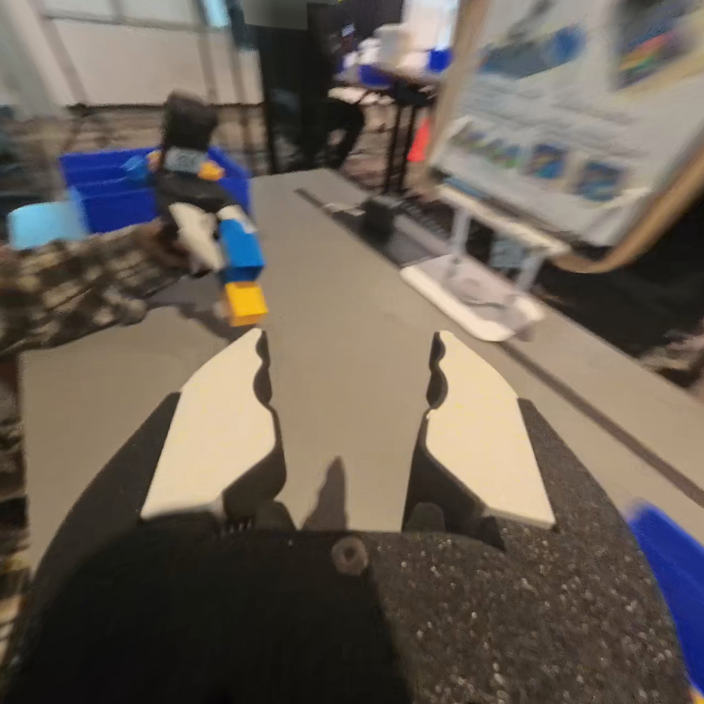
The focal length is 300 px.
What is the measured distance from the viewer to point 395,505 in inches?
11.87

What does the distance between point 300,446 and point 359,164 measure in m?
3.684

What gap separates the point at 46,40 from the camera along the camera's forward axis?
3.064 metres

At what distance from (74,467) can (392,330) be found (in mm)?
413

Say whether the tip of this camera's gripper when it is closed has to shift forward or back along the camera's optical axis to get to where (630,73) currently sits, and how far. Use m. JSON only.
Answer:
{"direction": "forward", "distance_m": 0.147}

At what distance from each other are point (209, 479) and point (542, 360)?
515 millimetres

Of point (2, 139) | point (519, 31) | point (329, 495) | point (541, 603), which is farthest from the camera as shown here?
point (2, 139)

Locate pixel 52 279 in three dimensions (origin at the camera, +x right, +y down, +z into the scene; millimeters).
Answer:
(-363, -88, 359)

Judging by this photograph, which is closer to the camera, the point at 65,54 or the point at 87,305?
the point at 87,305

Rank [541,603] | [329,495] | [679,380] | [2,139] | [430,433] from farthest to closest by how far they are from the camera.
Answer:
1. [2,139]
2. [679,380]
3. [329,495]
4. [430,433]
5. [541,603]

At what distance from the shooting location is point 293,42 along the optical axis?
74.84 inches

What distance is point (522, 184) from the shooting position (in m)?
0.386

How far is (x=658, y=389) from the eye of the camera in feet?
1.456

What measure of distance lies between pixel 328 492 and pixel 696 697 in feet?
1.062

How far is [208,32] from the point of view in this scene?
12.386 feet

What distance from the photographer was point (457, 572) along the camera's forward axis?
4.7cm

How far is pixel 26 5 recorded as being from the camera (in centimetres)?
288.6

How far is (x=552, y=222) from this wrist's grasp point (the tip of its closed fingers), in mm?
372

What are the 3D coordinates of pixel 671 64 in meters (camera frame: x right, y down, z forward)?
(0.292, -0.263, 0.270)

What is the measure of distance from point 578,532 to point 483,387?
0.140 ft

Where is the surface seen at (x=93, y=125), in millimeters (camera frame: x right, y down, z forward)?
(-2896, -2535, 3307)

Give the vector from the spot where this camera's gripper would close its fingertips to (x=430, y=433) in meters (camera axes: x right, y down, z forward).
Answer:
(0.020, 0.030, -0.067)

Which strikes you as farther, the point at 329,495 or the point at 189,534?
the point at 329,495

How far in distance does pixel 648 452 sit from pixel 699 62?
0.400m

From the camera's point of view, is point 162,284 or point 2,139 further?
point 2,139

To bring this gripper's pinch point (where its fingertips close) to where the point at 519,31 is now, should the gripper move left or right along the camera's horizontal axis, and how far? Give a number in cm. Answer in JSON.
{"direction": "right", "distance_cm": 19.8}

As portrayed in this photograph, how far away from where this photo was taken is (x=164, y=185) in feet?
1.071
